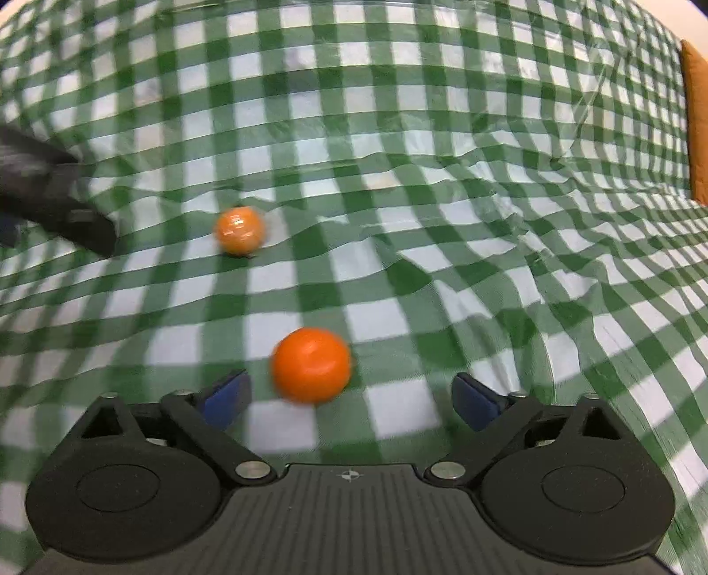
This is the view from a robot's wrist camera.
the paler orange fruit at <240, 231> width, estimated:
4.0 cm
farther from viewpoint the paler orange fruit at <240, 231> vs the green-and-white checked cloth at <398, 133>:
the green-and-white checked cloth
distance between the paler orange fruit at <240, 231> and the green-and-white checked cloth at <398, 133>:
21.8 cm
